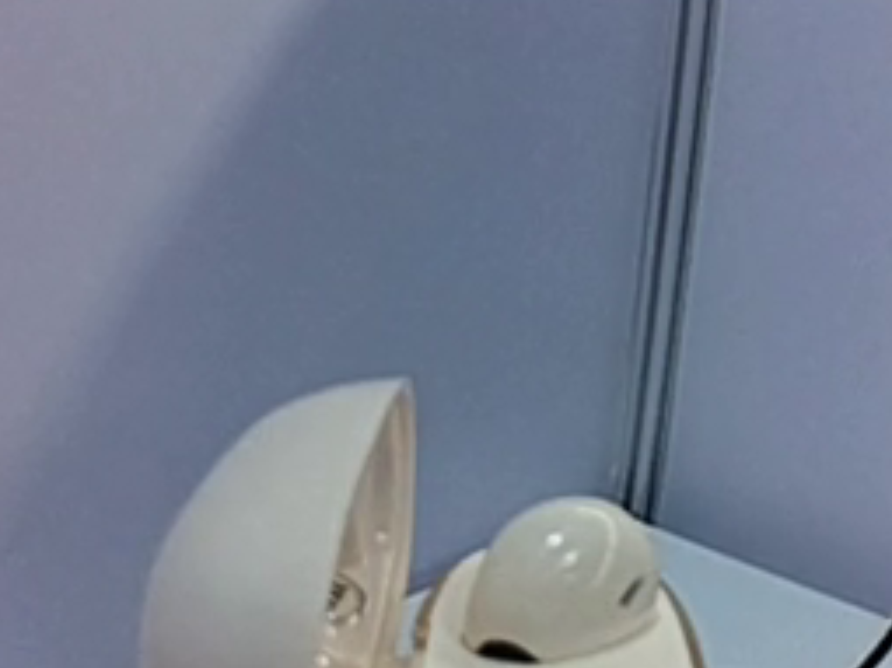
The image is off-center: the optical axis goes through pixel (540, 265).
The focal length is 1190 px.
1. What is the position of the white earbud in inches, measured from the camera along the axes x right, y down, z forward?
(0.1, 0.9, 3.4)
